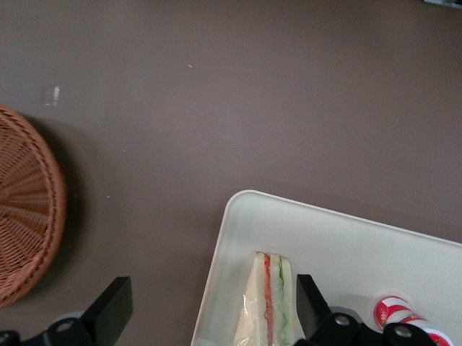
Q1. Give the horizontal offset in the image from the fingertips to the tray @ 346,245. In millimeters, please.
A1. Looks like 166 millimeters to the right.

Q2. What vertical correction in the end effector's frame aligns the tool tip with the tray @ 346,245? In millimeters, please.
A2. The up/down offset of the tray @ 346,245 from the tool axis, in the gripper's frame, is 75 millimeters down.

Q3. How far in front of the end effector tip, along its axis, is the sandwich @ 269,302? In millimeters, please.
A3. Still 157 millimeters.

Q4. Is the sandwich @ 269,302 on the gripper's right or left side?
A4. right

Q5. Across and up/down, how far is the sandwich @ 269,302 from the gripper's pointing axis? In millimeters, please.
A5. Move the gripper 57 millimeters to the right and 128 millimeters down.

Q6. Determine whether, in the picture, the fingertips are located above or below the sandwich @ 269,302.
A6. In the picture, the fingertips are above the sandwich @ 269,302.

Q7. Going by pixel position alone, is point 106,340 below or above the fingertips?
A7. In the frame, point 106,340 is below the fingertips.

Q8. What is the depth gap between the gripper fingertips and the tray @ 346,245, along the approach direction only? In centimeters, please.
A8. About 20.4 centimeters along the axis.

